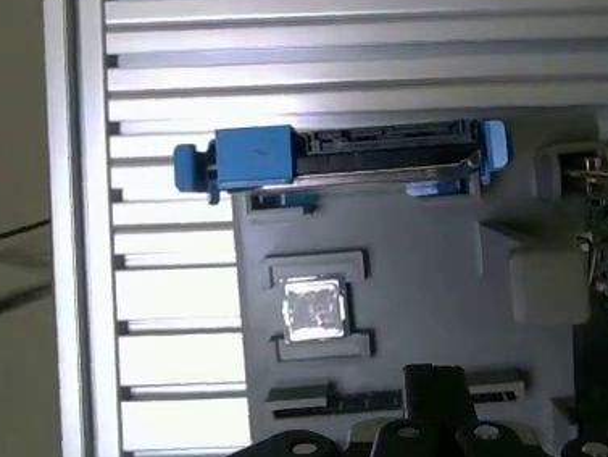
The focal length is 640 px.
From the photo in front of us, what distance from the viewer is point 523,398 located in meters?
0.364

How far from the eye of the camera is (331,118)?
14.73 inches

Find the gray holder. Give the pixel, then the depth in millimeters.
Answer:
(421, 262), 367 millimeters

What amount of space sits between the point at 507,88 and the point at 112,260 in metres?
0.256

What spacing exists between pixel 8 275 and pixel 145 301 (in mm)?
990

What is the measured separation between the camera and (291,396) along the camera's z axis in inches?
14.43

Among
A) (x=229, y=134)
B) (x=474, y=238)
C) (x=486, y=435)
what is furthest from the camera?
(x=474, y=238)

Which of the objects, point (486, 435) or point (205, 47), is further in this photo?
point (205, 47)

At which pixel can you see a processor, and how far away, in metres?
[312,307], 0.366 metres

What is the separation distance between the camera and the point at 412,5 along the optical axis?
14.28 inches

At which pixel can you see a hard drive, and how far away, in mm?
(339, 152), 223 mm

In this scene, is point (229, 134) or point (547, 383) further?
point (547, 383)

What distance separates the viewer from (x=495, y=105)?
361 mm

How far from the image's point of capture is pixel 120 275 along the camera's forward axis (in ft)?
1.307

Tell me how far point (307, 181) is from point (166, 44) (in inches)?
7.85

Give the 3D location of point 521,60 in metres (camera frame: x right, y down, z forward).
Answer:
(0.127, -0.099, 0.357)

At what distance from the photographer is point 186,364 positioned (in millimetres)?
397

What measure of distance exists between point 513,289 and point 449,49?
18.3cm

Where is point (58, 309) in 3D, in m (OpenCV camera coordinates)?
(-0.142, 0.047, 0.398)

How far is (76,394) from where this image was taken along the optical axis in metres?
0.406
